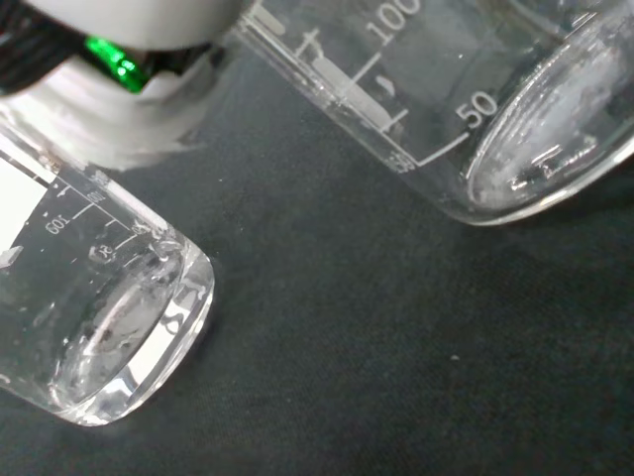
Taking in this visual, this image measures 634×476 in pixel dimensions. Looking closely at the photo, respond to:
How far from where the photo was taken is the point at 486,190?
0.407 ft

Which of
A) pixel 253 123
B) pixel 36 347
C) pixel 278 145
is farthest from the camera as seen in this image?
pixel 253 123

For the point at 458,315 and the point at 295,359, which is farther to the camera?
the point at 295,359

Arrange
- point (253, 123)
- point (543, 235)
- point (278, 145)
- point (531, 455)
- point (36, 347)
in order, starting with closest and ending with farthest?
point (531, 455) → point (543, 235) → point (36, 347) → point (278, 145) → point (253, 123)

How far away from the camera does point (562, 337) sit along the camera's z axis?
98mm

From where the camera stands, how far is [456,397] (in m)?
0.103

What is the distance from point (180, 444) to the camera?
145mm

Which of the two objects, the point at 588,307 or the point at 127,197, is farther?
the point at 127,197

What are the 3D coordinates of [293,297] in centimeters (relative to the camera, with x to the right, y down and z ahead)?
(-0.7, 1.5, 15.5)

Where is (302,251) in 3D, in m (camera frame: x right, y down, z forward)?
(-0.005, 0.003, 0.167)

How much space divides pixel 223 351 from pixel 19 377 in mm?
56

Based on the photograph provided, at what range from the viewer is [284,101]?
0.256 m

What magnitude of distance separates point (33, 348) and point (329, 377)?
8.6 cm

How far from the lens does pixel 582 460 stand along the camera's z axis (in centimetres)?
8.3

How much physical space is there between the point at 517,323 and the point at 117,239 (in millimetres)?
115

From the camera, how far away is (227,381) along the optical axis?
0.150 meters

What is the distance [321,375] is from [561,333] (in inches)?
2.02

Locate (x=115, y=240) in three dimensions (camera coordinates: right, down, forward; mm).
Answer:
(-58, 0, 173)

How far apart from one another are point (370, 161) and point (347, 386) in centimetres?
7.5

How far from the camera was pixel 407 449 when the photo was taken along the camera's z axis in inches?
4.04

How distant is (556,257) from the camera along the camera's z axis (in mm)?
109

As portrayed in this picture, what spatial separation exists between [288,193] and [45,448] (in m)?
0.110
